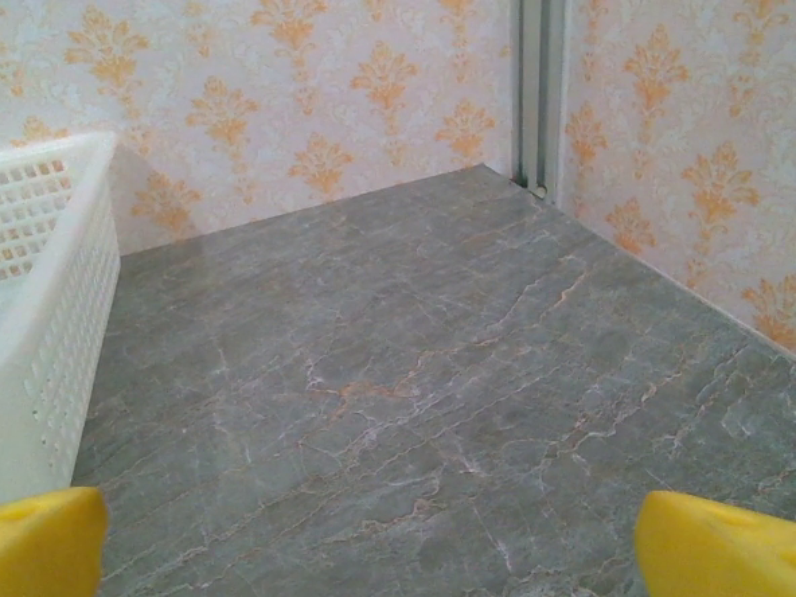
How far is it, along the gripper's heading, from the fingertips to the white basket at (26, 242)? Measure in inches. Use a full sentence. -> The forward offset of the white basket from the gripper's fingertips along the gripper's axis is 13.3 inches.
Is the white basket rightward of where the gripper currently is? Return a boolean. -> False
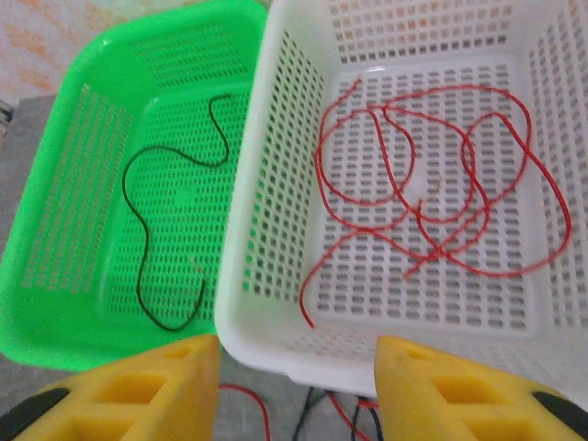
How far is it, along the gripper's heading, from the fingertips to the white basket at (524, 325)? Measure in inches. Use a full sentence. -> The forward offset of the white basket from the gripper's fingertips along the gripper's axis is 5.7 inches.
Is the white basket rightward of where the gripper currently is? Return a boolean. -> True
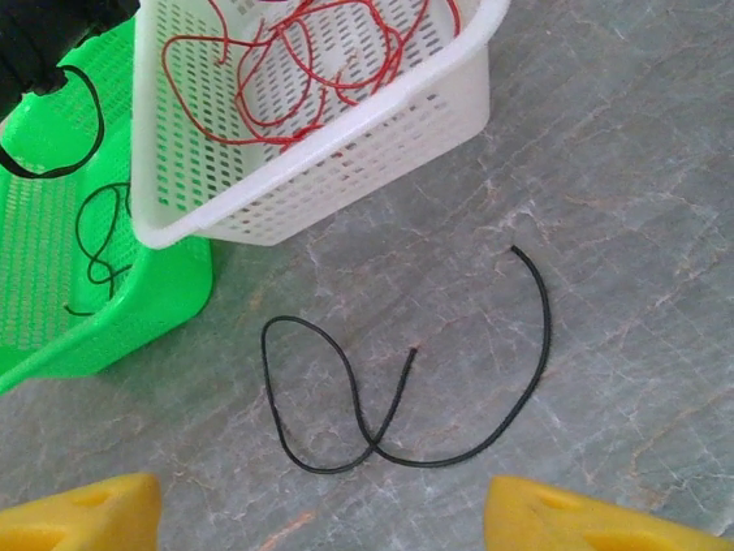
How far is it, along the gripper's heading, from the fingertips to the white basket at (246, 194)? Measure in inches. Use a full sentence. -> The forward offset of the white basket from the gripper's fingertips along the gripper's axis is 8.6 inches.
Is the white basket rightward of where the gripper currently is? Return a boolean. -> False
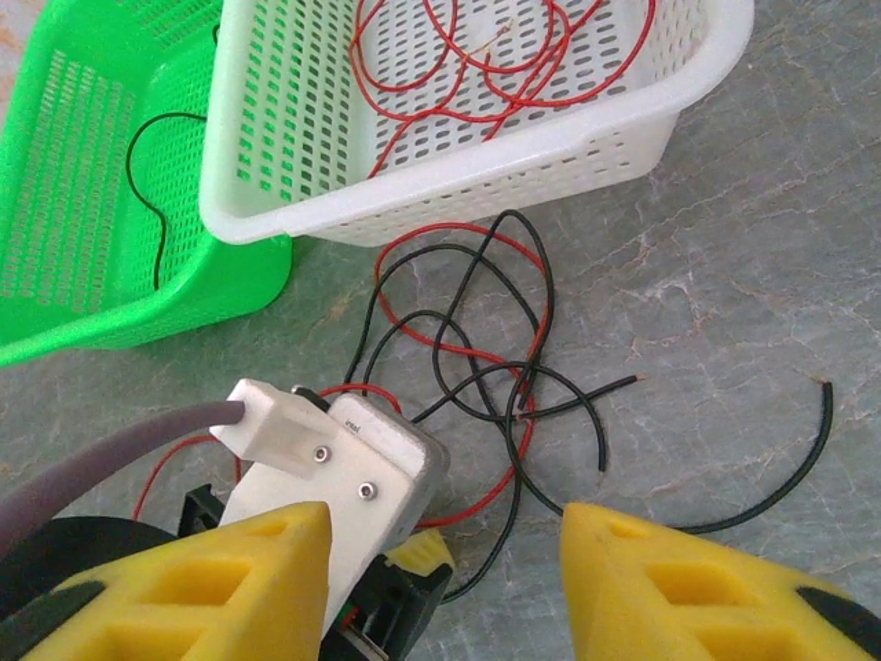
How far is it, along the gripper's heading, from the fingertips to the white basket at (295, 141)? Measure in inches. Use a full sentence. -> The forward offset of the white basket from the gripper's fingertips along the gripper's axis is 11.3 inches.
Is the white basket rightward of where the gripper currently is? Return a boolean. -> False
